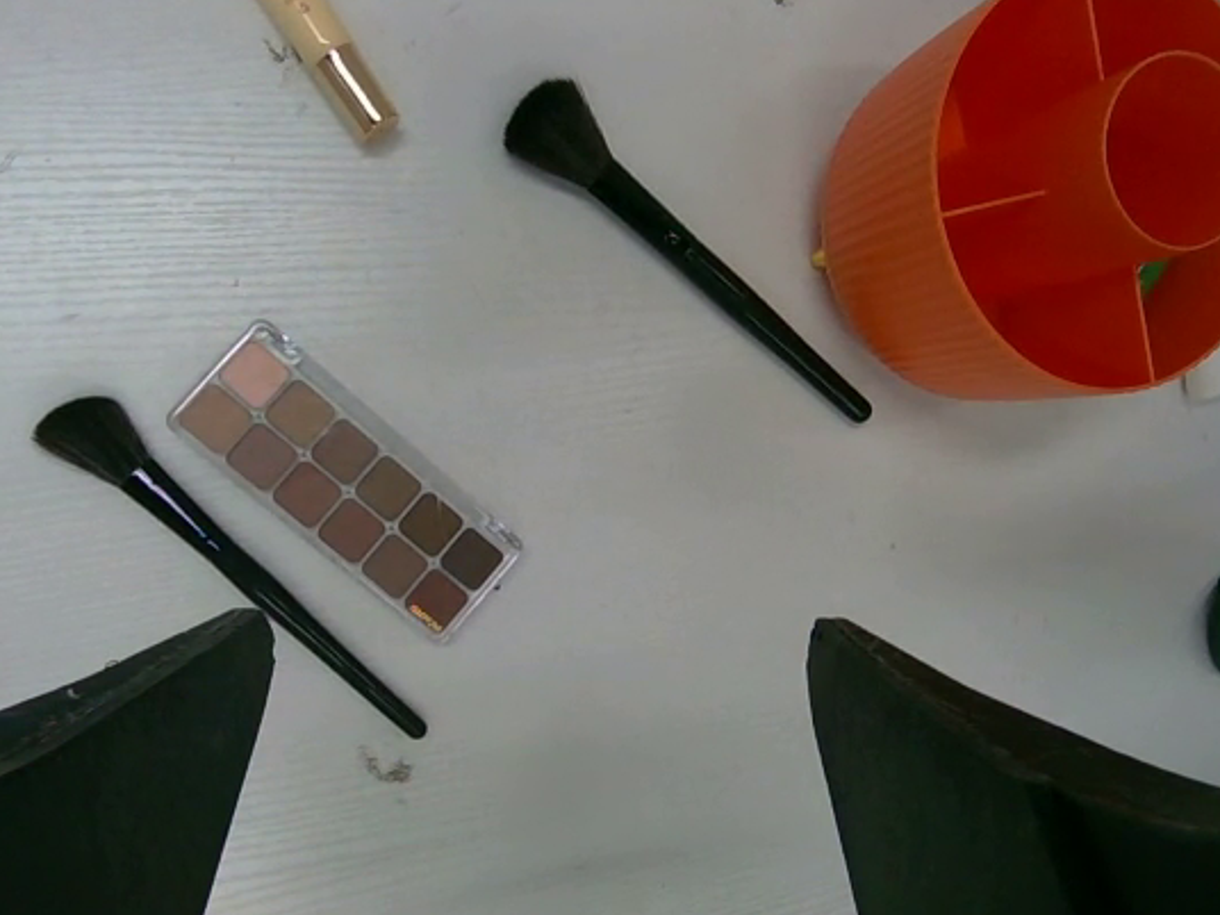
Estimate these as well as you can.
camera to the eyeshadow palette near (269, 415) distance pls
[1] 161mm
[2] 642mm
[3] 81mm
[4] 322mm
[4] 322mm

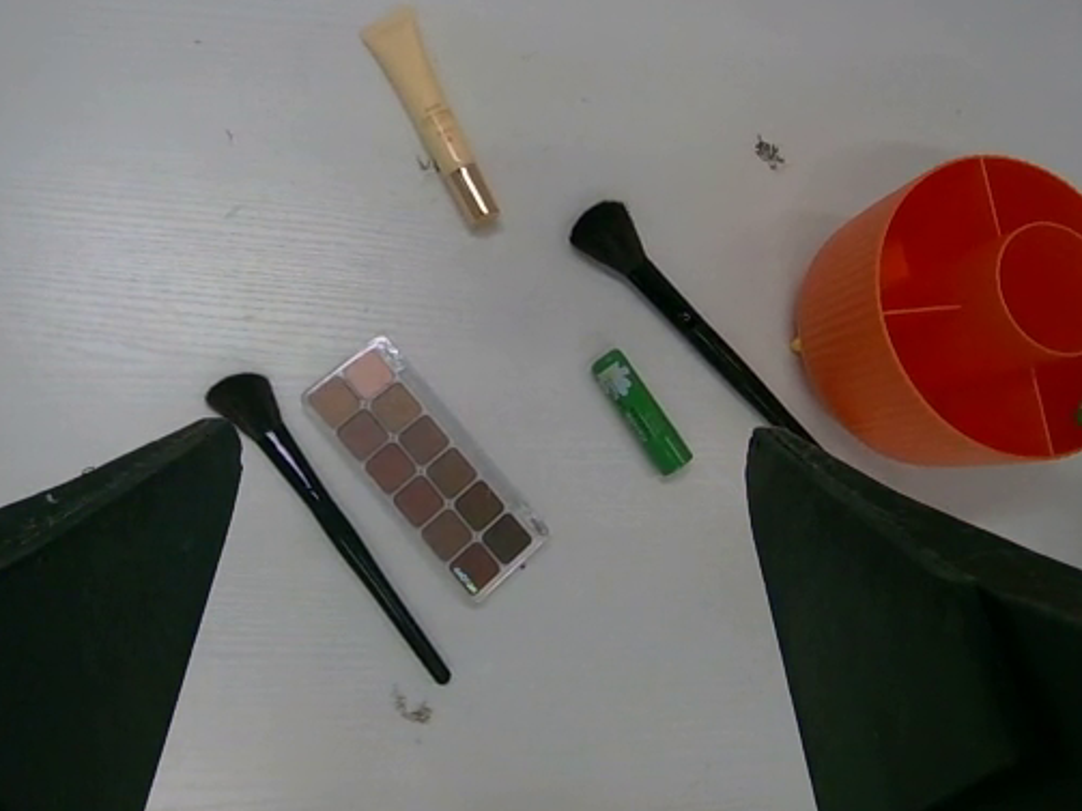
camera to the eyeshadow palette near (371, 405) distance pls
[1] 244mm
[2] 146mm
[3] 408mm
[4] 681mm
[3] 408mm

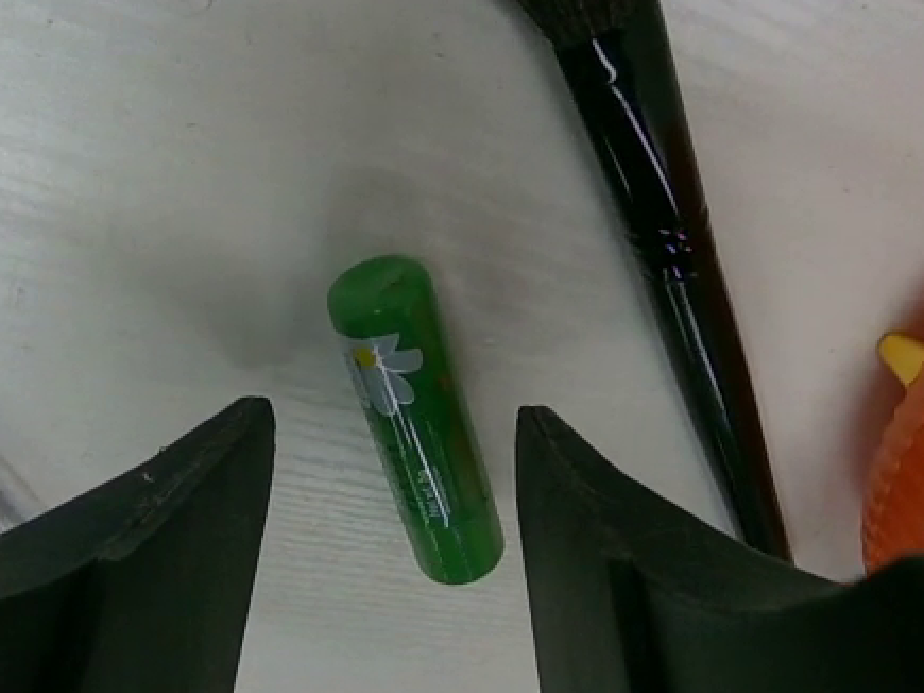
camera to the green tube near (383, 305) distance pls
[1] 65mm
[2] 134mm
[2] 134mm

